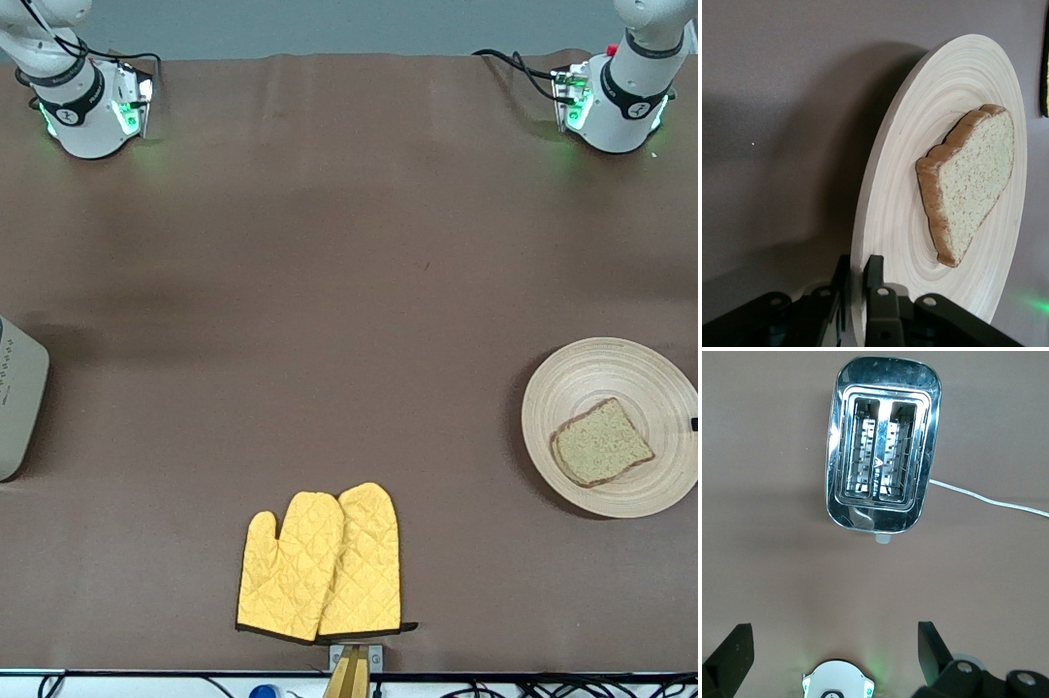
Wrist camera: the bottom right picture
### For the fingers to point straight at the toaster at (x=882, y=445), how much horizontal and vertical travel is needed?
(A) 0.055 m to the left, 0.147 m down
(B) 0.055 m to the right, 0.147 m down
(C) 0.055 m to the right, 0.147 m up
(D) 0.055 m to the left, 0.147 m up
(C)

### Distance from the jaw tips to the toaster at (x=882, y=445) along the approach axis?
(A) 0.395 m
(B) 0.257 m
(B)

